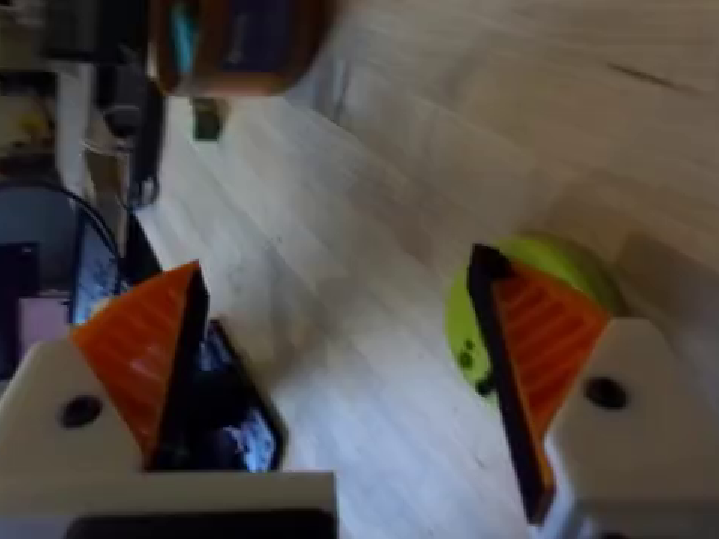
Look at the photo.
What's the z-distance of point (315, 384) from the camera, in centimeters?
About 46.6 cm.
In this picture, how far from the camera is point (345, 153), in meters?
About 0.425 m.
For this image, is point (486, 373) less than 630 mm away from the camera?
Yes.
